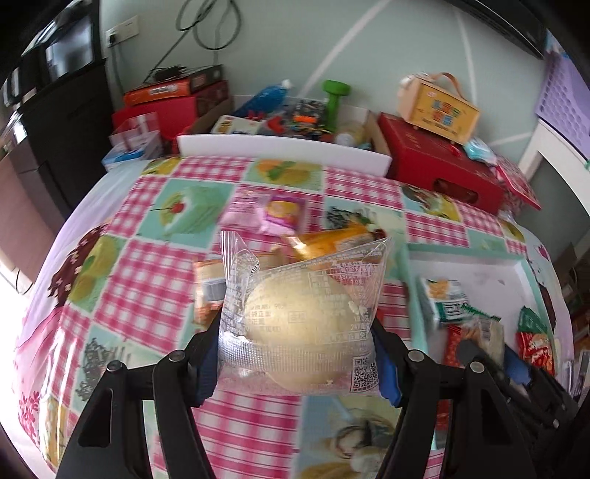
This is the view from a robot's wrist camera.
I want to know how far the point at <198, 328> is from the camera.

Approximately 19.9 cm.

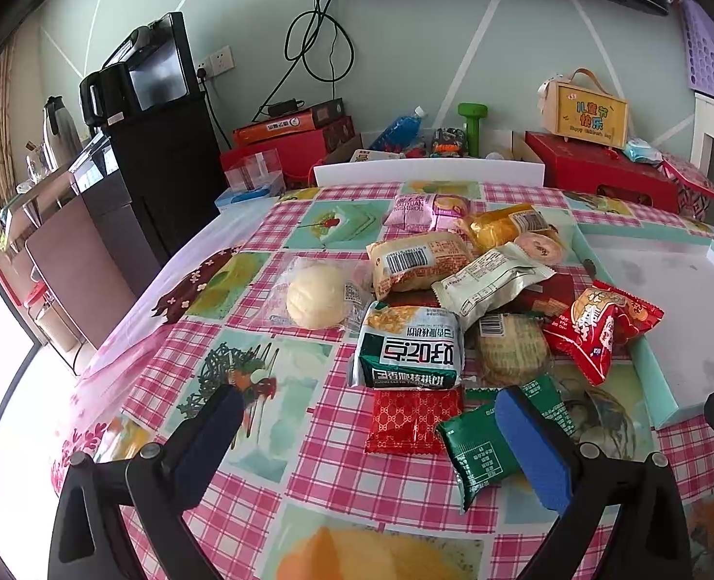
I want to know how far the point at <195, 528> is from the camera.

Approximately 12.6 cm.

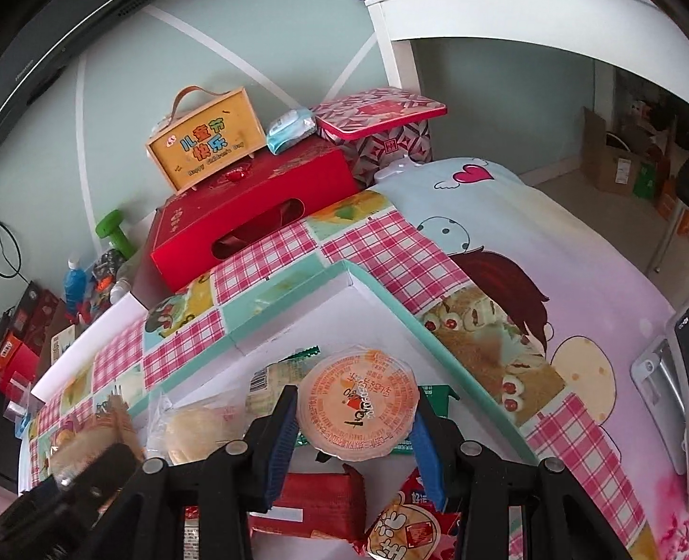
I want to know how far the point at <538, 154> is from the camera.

Approximately 89.8 cm.

